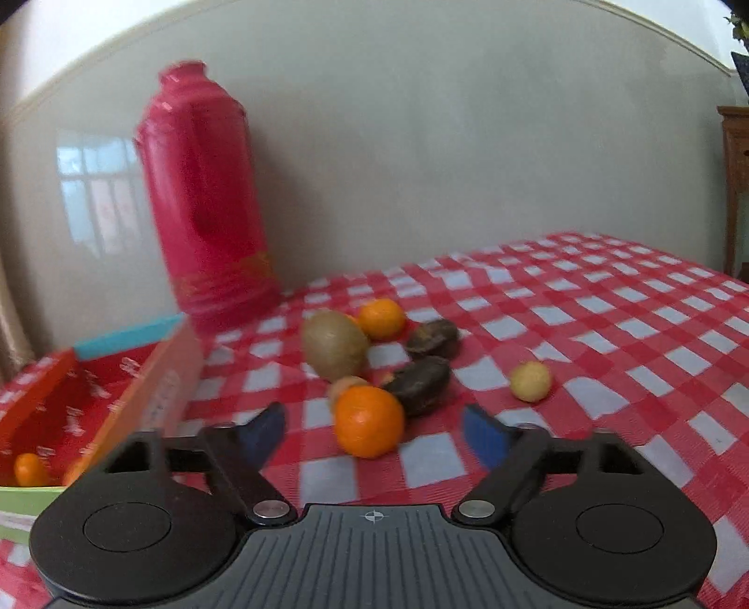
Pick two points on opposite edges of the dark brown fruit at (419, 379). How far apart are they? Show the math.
True size ≈ 3.0 cm
Endpoints: (407, 364), (438, 403)
Size in pixels = √((438 - 407)² + (403 - 364)²) = 50 px
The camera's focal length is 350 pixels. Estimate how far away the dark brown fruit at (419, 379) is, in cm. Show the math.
Distance = focal length × true size / size in pixels = 350 × 3.0 / 50 = 21.0 cm
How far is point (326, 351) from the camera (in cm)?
24.1
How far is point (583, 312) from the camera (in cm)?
29.2
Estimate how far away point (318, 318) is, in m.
0.257
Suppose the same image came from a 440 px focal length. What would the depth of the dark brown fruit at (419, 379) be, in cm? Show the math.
Distance = focal length × true size / size in pixels = 440 × 3.0 / 50 = 26.4 cm
